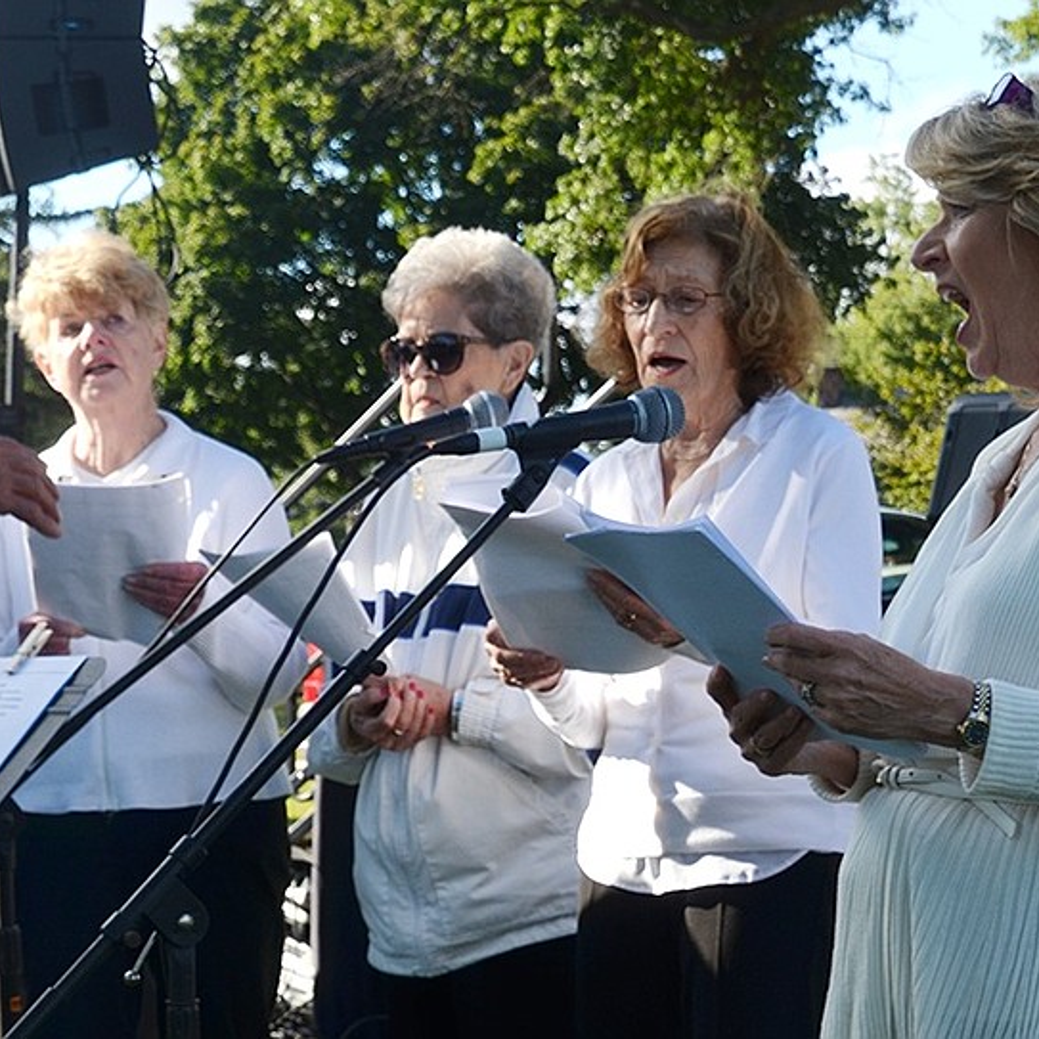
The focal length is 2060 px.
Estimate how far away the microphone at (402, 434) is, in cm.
269.1
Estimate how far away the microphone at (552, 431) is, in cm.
258.2
